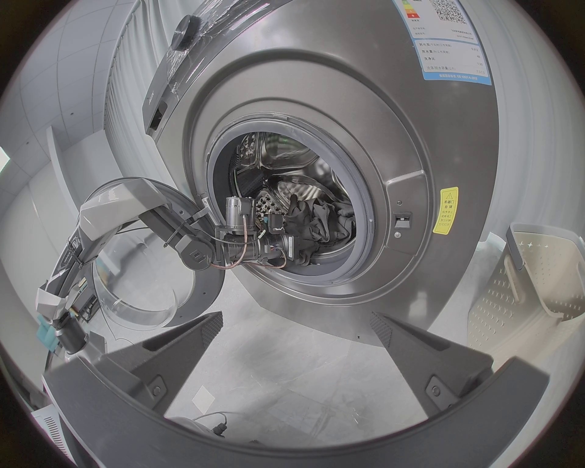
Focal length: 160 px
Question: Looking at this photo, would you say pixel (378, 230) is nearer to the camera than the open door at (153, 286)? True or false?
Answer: True.

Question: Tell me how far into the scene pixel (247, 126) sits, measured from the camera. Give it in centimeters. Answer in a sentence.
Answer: Pixel (247, 126) sits 17.3 centimeters from the camera.

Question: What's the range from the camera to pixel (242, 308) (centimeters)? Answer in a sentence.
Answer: Along the camera's viewing axis, pixel (242, 308) is 70.8 centimeters out.

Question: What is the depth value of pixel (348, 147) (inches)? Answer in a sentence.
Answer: The distance from the camera to pixel (348, 147) is 5.6 inches.

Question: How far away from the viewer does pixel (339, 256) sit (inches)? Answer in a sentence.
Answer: The range from the camera to pixel (339, 256) is 12.7 inches.

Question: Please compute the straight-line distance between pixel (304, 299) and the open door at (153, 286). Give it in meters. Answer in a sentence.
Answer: The actual distance between pixel (304, 299) and the open door at (153, 286) is close to 0.416 meters.

